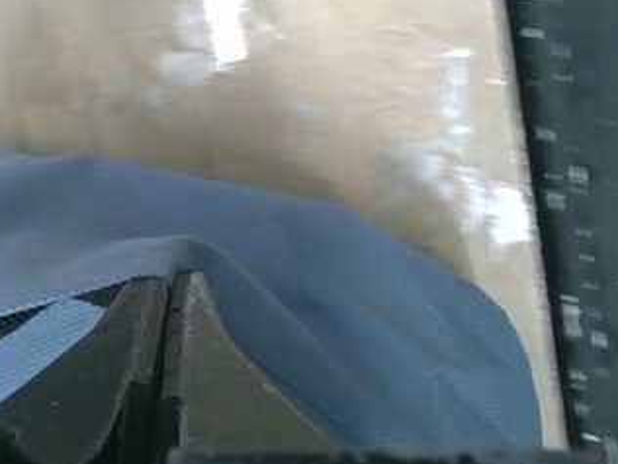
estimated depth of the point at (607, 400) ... 11.7 in.
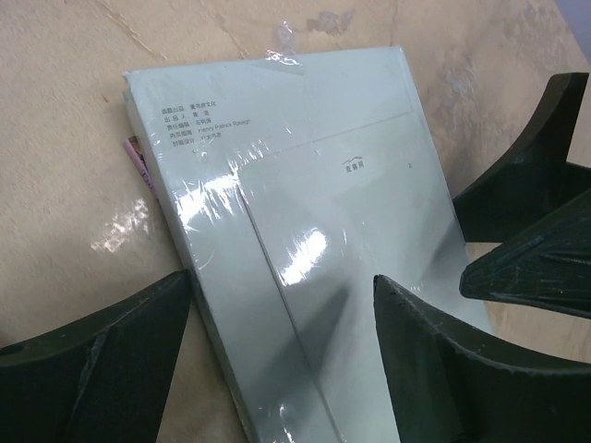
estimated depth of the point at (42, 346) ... 3.0 in.
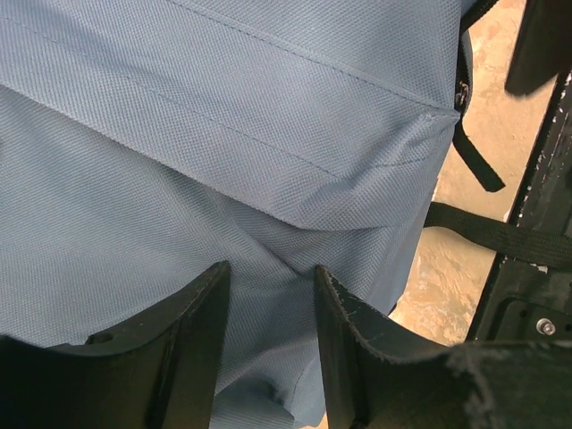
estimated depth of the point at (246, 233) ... 5.9 in.
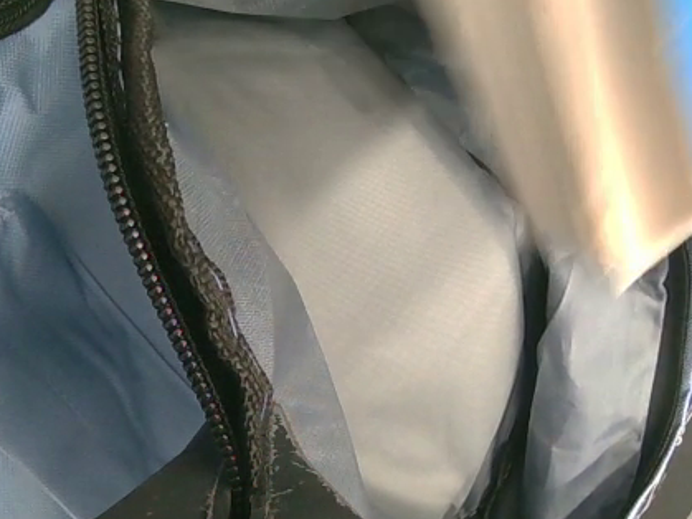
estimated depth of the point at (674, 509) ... 16.6 in.
